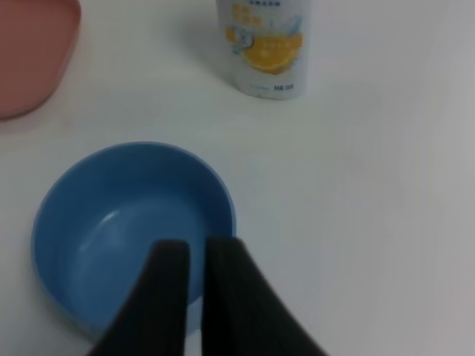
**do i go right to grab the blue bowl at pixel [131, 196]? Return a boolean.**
false

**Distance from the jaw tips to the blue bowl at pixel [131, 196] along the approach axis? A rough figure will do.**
around 10in

